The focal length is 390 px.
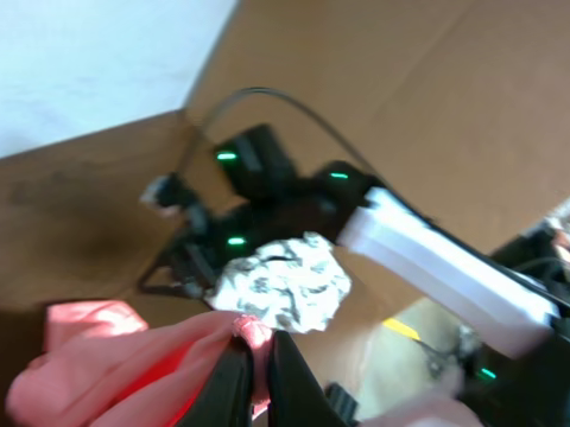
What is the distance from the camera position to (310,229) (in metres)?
0.384

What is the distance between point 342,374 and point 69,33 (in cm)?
81.0

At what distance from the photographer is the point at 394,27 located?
80.3 centimetres

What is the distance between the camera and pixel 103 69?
722mm

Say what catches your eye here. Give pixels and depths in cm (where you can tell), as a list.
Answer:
- pink clothes (127, 363)
- leaf-print cloth (285, 285): 79.5 cm

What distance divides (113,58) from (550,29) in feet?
2.626

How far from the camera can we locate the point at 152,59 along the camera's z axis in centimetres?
82.8

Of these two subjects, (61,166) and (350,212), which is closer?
(350,212)

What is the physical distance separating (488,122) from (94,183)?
31.55 inches

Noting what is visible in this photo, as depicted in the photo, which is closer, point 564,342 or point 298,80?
point 564,342

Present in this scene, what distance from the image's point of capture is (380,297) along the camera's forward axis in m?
1.055

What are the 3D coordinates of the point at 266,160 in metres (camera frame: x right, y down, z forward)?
(-0.020, -0.054, 0.398)

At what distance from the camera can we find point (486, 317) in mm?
356

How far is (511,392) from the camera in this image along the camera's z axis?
1.158 feet

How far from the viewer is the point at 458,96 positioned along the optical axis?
80.6cm

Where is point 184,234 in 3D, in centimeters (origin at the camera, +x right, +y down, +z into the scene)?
(-11.5, 2.4, 43.2)

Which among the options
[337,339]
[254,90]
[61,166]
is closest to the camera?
[61,166]

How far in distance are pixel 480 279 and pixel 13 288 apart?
60.5 cm
